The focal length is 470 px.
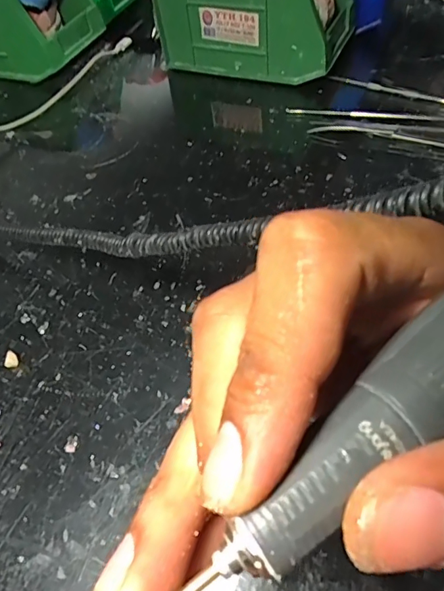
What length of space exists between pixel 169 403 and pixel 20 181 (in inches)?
9.34

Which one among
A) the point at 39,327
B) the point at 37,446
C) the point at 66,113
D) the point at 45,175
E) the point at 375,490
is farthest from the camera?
the point at 66,113

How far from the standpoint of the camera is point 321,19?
381 mm

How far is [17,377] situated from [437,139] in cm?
33.0

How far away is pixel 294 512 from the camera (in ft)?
0.262

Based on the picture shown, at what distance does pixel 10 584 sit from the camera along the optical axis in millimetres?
202

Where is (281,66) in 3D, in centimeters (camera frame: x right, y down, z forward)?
(5.3, -20.7, 41.1)

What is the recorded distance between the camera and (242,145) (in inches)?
14.59

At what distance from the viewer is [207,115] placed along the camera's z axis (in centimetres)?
48.3

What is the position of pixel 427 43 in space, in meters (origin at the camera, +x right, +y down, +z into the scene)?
(0.202, -0.248, 0.446)

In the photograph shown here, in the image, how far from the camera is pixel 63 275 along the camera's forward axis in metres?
0.306

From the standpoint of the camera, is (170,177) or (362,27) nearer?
(170,177)

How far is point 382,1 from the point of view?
0.425 metres

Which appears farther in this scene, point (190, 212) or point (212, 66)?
point (212, 66)

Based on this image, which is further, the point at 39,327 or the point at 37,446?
the point at 39,327

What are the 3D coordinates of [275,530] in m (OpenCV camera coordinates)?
(0.009, 0.038, 0.079)

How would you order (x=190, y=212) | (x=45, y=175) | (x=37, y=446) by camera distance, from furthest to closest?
1. (x=45, y=175)
2. (x=190, y=212)
3. (x=37, y=446)

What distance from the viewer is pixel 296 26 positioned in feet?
1.245

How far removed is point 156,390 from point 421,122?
0.288 m

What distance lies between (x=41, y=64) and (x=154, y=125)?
0.480 ft

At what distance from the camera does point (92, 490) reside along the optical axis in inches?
8.74

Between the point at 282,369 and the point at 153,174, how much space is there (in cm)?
30.7

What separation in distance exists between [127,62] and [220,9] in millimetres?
133
